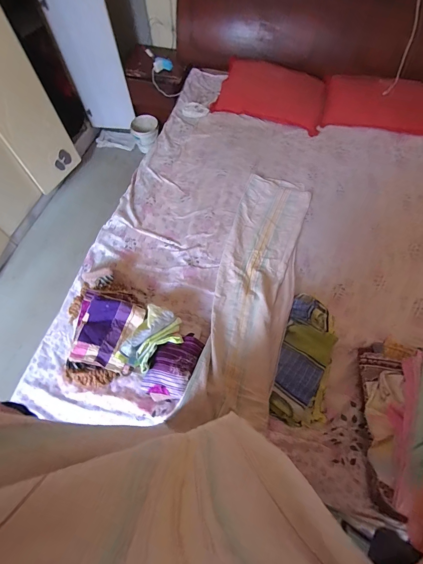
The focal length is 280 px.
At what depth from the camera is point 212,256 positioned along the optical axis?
3.875 feet

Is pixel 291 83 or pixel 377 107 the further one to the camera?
pixel 291 83

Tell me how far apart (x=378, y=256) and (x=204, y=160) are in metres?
0.941

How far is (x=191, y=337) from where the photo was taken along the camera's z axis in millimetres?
939

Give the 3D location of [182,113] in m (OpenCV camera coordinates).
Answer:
(-0.168, -0.964, 1.597)

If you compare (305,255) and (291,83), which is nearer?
(305,255)

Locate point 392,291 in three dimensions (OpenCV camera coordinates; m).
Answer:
(0.692, 0.037, 1.066)

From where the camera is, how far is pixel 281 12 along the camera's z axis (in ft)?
5.305

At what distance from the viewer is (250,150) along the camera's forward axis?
1.463 m

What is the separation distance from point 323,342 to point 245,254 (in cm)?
45.9

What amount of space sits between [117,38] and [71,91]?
1.714 ft

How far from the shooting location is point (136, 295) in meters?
1.086

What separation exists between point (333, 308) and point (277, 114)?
3.833ft

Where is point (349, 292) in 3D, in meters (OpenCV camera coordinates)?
(0.532, 0.042, 1.081)

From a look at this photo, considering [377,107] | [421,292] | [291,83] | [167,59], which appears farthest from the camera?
[167,59]

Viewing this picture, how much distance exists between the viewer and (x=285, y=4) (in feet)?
5.200

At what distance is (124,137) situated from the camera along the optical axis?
2.170m

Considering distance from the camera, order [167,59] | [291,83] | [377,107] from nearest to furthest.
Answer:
[377,107] → [291,83] → [167,59]

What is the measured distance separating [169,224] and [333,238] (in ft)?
2.374

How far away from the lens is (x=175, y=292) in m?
1.098

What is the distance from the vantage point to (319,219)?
1258 mm

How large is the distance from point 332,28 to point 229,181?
107.9 cm
